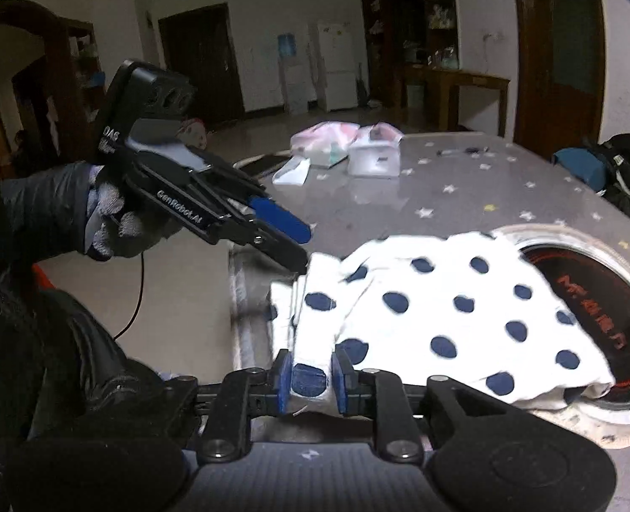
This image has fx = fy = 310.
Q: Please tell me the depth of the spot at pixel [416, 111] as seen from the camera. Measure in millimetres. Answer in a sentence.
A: The depth of the spot at pixel [416, 111] is 3769 mm.
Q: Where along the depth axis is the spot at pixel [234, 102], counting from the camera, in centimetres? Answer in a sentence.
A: The spot at pixel [234, 102] lies at roughly 415.6 cm from the camera.
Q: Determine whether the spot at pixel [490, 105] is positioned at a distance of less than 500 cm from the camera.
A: yep
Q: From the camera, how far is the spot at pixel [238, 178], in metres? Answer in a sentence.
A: Relative to the camera, the spot at pixel [238, 178] sits at a depth of 0.261 m.
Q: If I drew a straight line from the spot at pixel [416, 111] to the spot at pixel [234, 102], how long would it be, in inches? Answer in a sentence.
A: Between the spot at pixel [416, 111] and the spot at pixel [234, 102], the distance is 102.2 in.
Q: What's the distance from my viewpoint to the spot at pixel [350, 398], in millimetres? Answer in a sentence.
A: The spot at pixel [350, 398] appears at a camera distance of 92 mm.
